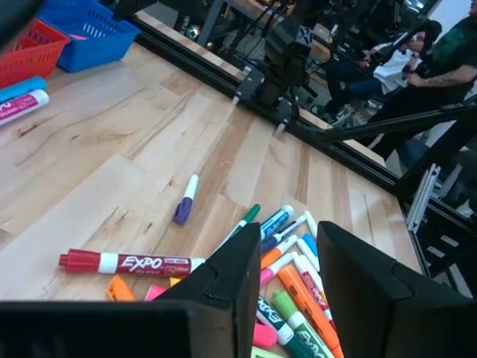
<question>Trimming the image upward from its lower edge, which of the green marker seen at x=283, y=303 or the purple marker seen at x=182, y=214 is the first to be trimmed off?</question>
<answer>The green marker.</answer>
<question>When the red marker seen at x=79, y=262 is spotted after the blue marker seen at x=283, y=214 during a straight side-to-side glance across the photo, toward which side, left or right, is the glance moving?</question>
<answer>Left.</answer>
<question>Would 'it's to the right of the purple marker seen at x=182, y=214' be a correct hint for locating the red marker seen at x=79, y=262 in this photo?</question>
<answer>No.</answer>
<question>Treating the picture as a map oriented with south at the top, which is further south: the purple marker seen at x=182, y=214 or the green marker seen at x=283, y=303?</question>
<answer>The purple marker.</answer>
<question>Loading items starting from the right side of the image, is the purple marker seen at x=182, y=214 loaded before or after the green marker seen at x=283, y=303?</question>
<answer>After.</answer>
